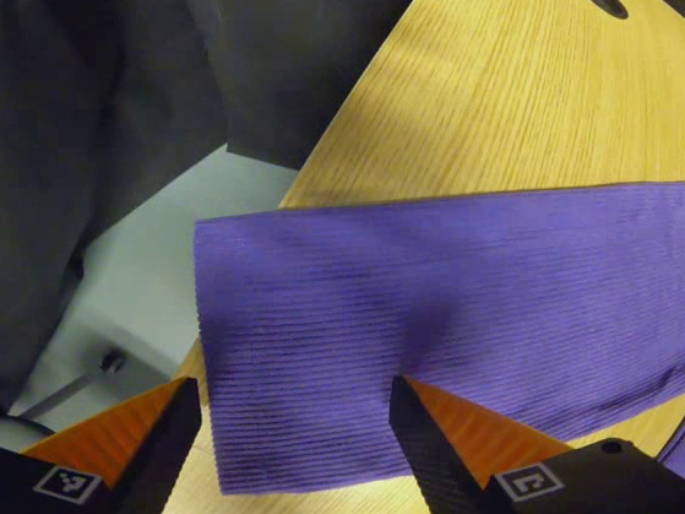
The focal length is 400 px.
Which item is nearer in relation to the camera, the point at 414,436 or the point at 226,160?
the point at 414,436

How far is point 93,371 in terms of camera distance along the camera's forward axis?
25.72 inches

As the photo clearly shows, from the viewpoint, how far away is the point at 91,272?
2.280ft

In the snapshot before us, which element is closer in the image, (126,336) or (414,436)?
(414,436)

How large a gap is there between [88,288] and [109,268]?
0.070m

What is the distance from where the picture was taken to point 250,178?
0.818 meters

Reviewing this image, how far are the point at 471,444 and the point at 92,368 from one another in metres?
0.803

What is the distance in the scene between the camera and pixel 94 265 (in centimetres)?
70.0

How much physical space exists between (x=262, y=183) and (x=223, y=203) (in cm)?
9.9

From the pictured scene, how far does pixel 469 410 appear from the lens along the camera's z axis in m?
0.119

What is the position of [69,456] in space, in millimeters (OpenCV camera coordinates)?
(-69, 64, 73)

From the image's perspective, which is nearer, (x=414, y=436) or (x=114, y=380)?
(x=414, y=436)

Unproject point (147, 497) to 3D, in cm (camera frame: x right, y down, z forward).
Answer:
(-4.9, 7.7, 7.9)

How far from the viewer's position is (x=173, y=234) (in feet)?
2.480

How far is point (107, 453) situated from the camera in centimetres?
8.0

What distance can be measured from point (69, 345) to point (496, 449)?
2.739 ft

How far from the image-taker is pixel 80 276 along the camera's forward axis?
667 mm
